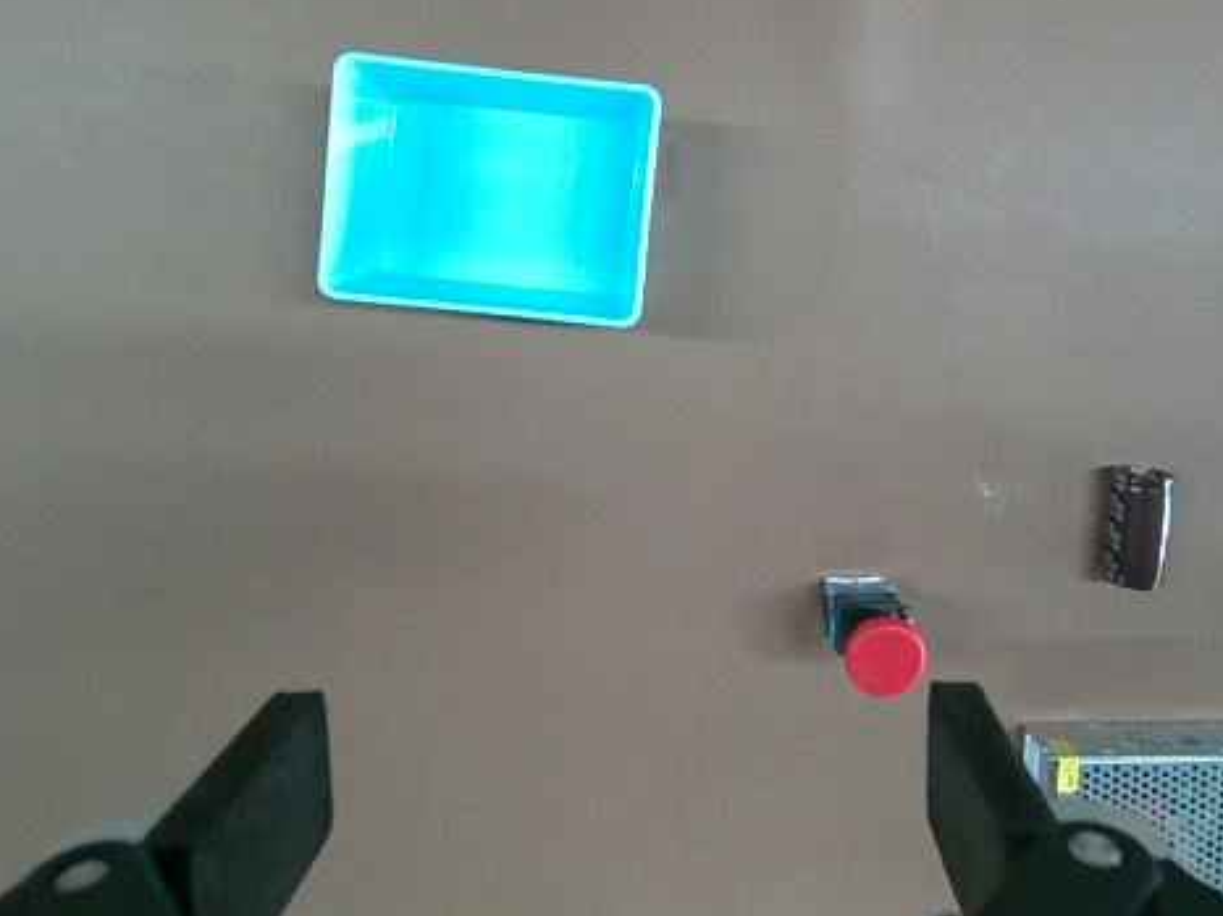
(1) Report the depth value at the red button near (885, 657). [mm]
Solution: 473mm.
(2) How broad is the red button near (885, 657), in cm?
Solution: 3.7cm.
